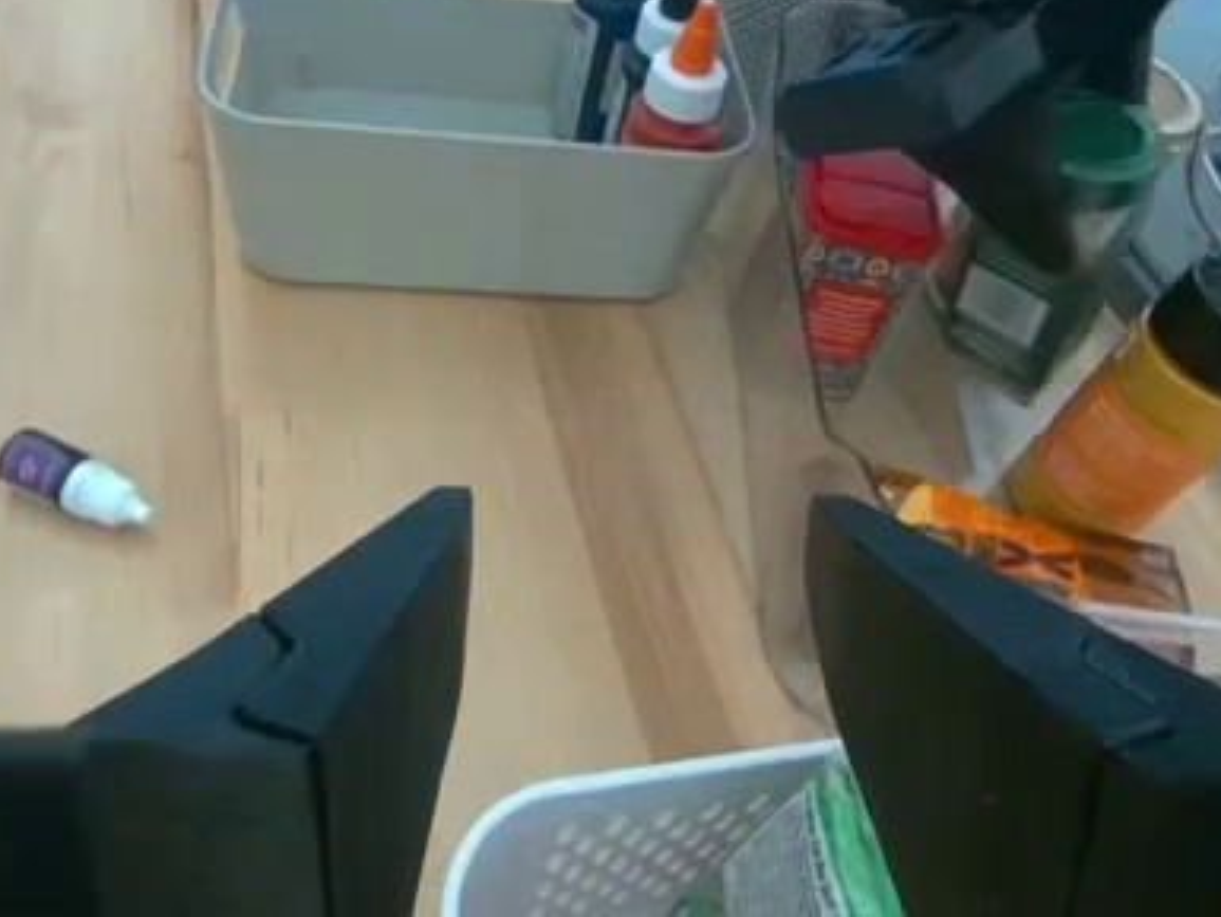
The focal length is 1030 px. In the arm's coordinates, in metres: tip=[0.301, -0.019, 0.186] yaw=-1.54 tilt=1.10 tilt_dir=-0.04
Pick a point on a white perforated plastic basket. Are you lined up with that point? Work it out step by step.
White perforated plastic basket: at (594, 842)
Where the gripper would land, going straight down: below the image
Offset right in the image ≈ 0.017 m
Offset up in the image ≈ 0.011 m
Image right, in the arm's axes = (cos(yaw), sin(yaw)) = (cos(-1.54), sin(-1.54)) = (0.031, -1.000)
Image up, in the arm's axes = (-sin(yaw), cos(yaw)) = (1.000, 0.031)
Move = offset right · image right + offset up · image up = 0.017 · (0.031, -1.000) + 0.011 · (1.000, 0.031) = (0.012, -0.017) m
Goal = tip + move = (0.301, -0.019) + (0.012, -0.017) = (0.313, -0.036) m
Distance to move = √(0.012² + (-0.017)²) = 0.021 m
Lined up (within 0.02 m)? 0.021 ≥ 0.02, so no
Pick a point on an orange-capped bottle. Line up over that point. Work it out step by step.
Orange-capped bottle: at (673, 109)
Where the gripper would land, going straight down: below the image
Offset right in the image ≈ 0.044 m
Offset up in the image ≈ 0.245 m
Image right, in the arm's axes = (cos(yaw), sin(yaw)) = (cos(-1.54), sin(-1.54)) = (0.031, -1.000)
Image up, in the arm's axes = (-sin(yaw), cos(yaw)) = (1.000, 0.031)
Move = offset right · image right + offset up · image up = 0.044 · (0.031, -1.000) + 0.245 · (1.000, 0.031) = (0.246, -0.036) m
Goal = tip + move = (0.301, -0.019) + (0.246, -0.036) = (0.547, -0.055) m
Distance to move = √(0.246² + (-0.036)²) = 0.249 m
Lined up already (within 0.02 m)? 0.249 ≥ 0.02, so no
